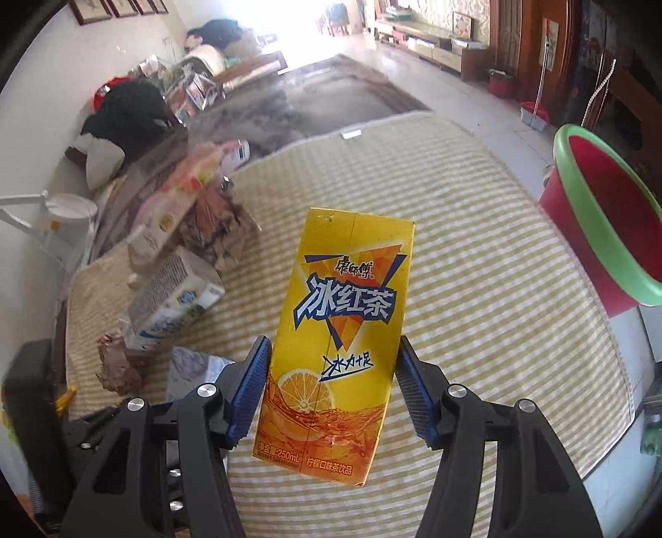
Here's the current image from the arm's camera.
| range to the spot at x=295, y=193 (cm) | 27.4 |
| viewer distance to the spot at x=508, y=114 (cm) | 128.9 |
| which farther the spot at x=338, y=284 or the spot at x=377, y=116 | spot at x=377, y=116 |
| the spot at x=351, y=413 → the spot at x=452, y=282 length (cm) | 14.5 |
